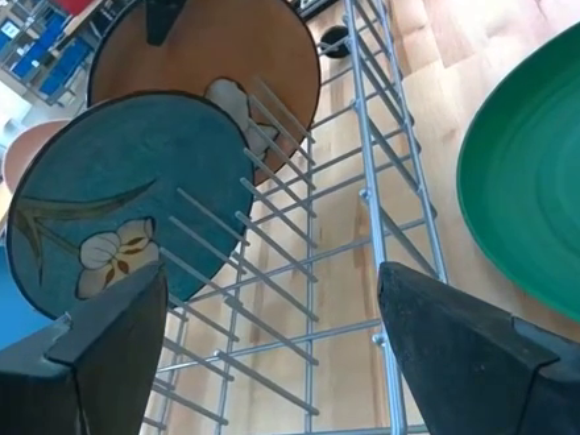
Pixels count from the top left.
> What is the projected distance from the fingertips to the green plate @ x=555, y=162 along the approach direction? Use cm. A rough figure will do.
Estimated 19 centimetres.
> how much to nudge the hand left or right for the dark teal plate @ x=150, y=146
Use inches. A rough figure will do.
Best guess: 3 inches to the left.
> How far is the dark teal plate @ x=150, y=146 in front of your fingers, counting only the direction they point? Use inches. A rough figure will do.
Around 8 inches forward.
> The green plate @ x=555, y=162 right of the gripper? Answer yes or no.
yes
